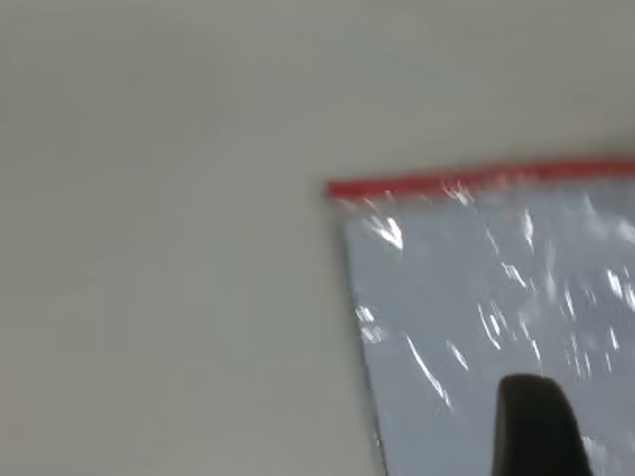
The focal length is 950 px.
Of the spot at (574,75) and the spot at (411,392), which lies nearer to the camera?
Answer: spot at (411,392)
Need depth of the spot at (348,230) from the camera. [centimetres]
Answer: 46.1
What distance separates the spot at (574,75) from the spot at (348,230)? [centimetres]
Answer: 16.0
How far apart are the spot at (549,125) and the spot at (632,95) in real space, point to point? [centimetres]
Answer: 5.5
